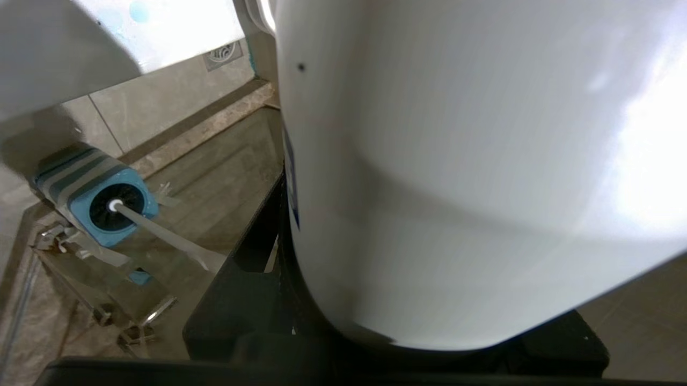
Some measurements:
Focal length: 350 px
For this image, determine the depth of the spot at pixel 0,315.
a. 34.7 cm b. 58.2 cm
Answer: b.
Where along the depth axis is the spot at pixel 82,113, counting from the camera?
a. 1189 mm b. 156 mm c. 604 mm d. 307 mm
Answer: c.
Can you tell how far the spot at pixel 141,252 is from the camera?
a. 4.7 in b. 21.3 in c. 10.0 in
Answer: b.
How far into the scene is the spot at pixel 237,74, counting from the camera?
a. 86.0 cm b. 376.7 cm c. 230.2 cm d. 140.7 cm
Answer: a.
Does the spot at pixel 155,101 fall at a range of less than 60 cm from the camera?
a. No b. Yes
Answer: a.
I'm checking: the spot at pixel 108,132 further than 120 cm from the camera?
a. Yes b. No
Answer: b.
